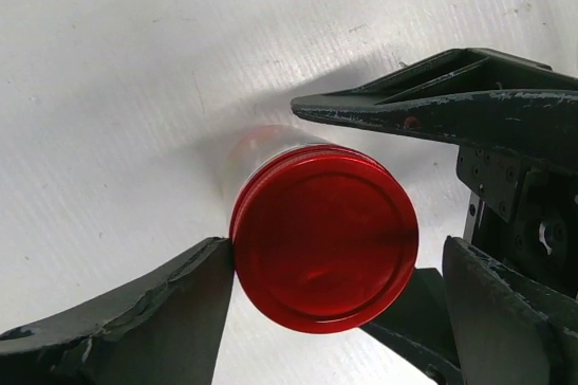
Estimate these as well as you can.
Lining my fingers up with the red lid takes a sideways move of 4 millimeters left.
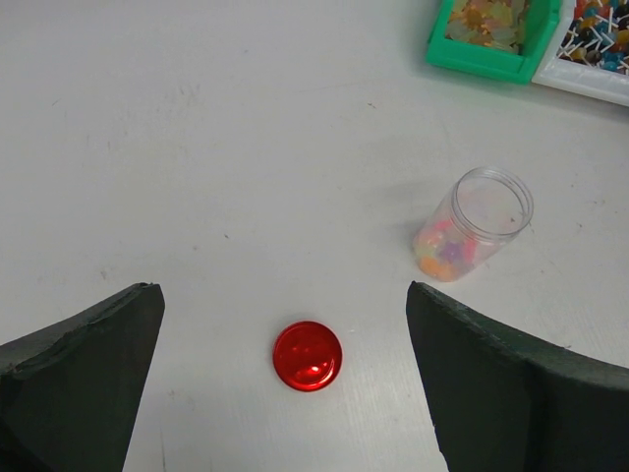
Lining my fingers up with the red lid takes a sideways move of 22 millimeters right.
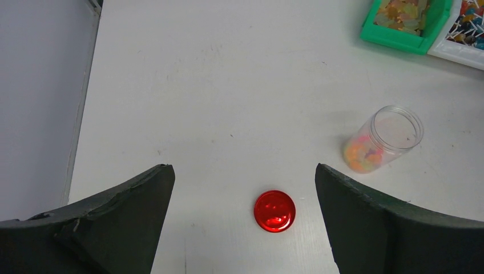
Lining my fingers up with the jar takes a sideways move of 173 millimeters right.
